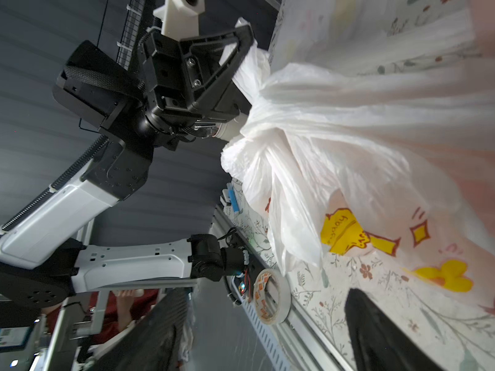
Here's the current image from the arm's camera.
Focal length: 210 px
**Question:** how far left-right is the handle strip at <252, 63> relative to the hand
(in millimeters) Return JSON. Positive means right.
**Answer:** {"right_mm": -14}

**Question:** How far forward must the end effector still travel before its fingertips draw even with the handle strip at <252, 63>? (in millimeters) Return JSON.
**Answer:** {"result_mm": 137}

